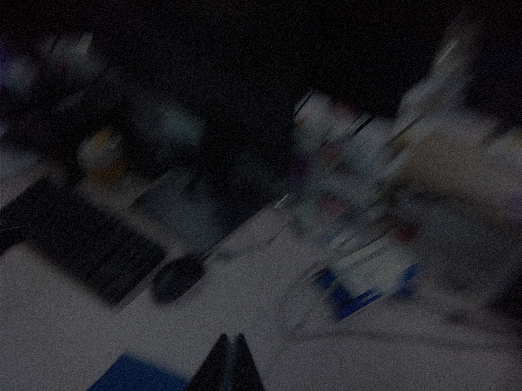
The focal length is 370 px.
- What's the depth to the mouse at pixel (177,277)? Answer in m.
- 0.663 m.
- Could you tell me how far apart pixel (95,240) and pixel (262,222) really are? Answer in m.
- 0.335 m.
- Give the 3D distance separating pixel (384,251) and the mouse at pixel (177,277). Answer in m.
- 0.395 m.
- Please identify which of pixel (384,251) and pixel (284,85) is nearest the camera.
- Pixel (284,85).
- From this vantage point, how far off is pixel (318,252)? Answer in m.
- 0.750 m.
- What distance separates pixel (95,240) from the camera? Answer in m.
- 0.714 m.
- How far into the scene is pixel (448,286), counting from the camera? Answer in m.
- 0.687 m.
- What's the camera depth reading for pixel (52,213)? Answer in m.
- 0.762 m.
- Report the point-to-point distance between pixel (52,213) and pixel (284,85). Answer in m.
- 0.590 m.
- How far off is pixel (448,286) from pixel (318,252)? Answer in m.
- 0.244 m.
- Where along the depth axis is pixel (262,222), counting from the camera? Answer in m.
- 0.807 m.
